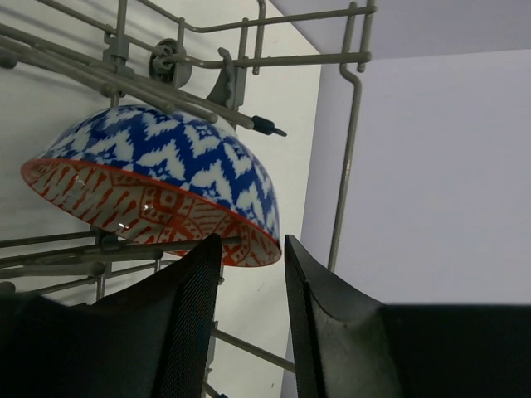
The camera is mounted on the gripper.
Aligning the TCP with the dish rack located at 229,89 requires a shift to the left.
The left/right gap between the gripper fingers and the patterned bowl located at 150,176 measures 2.9 centimeters left.
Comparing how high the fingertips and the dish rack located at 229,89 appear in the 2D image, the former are lower.
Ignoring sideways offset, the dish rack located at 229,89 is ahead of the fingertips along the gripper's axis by 10.3 centimeters.
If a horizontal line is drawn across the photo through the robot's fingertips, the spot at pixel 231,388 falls below it.
